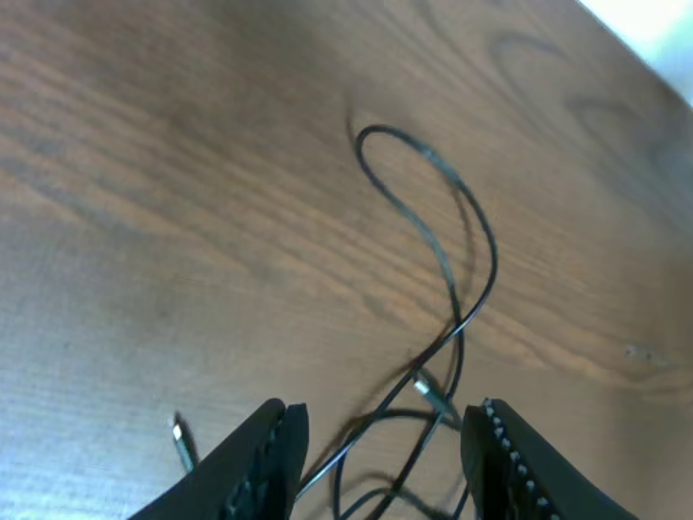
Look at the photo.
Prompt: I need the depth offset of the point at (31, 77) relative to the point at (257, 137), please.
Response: My estimate is -50 millimeters.

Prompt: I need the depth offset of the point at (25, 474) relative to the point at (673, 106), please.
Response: My estimate is -269 millimeters.

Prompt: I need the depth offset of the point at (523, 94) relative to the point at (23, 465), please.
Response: My estimate is 159 millimeters.

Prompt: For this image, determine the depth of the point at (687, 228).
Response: Approximately 517 millimeters.

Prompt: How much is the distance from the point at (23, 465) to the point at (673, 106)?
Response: Estimated: 660 millimeters.

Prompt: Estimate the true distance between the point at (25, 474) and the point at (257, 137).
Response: 213 millimeters or so.

